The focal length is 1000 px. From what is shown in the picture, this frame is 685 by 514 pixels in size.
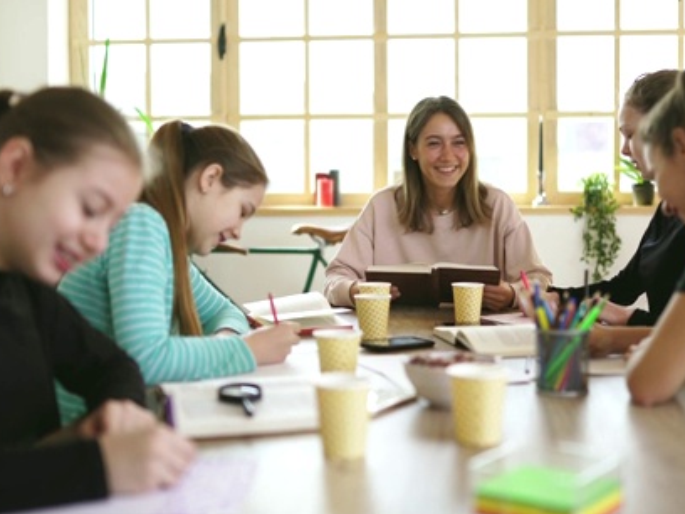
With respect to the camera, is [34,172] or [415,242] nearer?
[34,172]

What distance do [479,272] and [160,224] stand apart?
1.10 meters

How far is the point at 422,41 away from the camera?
572cm

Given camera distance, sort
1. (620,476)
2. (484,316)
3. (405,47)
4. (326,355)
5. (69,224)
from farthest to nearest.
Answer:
(405,47) > (484,316) > (326,355) > (69,224) > (620,476)

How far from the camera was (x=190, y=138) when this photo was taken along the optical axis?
1.89m

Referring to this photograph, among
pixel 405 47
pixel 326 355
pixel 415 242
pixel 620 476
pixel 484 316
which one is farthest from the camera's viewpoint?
pixel 405 47

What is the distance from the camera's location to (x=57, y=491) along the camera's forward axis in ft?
3.05

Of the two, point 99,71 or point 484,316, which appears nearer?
point 484,316

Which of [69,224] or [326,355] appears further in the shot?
[326,355]

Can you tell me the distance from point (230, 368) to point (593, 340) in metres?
0.65

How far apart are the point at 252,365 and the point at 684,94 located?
810mm

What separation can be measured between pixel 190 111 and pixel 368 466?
499cm

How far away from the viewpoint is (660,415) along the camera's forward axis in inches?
52.7

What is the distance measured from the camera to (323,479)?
1.05 meters

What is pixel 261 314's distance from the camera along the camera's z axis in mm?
2390

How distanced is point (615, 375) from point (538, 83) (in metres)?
4.24

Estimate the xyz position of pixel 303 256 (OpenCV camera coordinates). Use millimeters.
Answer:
(-221, -5, 5614)

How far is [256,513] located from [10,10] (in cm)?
529

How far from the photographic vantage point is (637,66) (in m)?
5.57

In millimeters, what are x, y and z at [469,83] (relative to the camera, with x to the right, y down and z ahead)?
(732, -1004, 5711)

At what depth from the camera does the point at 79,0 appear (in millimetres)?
5913

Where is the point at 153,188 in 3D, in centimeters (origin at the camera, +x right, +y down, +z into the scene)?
(-34, -12, 182)

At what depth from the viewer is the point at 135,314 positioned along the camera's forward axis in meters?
1.55
